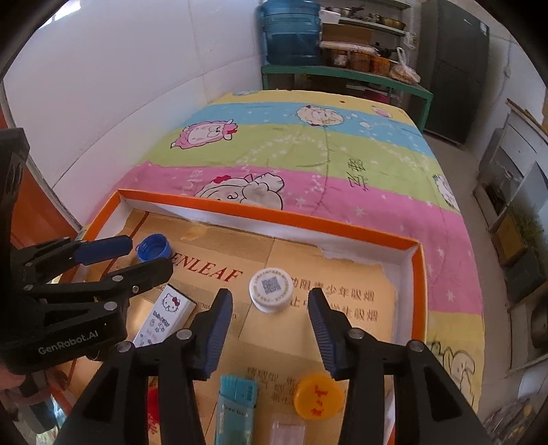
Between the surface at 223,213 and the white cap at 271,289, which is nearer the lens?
the white cap at 271,289
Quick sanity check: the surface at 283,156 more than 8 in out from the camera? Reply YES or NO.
YES
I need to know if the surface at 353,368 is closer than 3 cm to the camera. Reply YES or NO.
NO
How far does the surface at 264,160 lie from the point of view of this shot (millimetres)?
247 mm
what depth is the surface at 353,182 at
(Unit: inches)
8.4 in
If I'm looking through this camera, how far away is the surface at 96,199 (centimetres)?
23.8 cm
